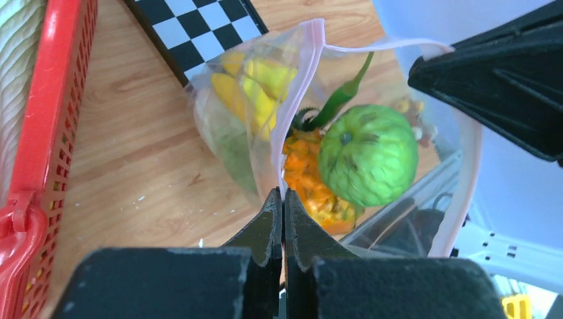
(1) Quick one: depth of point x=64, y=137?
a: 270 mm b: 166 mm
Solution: a
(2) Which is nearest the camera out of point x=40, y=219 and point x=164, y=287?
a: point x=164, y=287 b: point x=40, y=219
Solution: a
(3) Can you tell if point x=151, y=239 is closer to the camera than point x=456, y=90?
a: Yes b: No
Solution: b
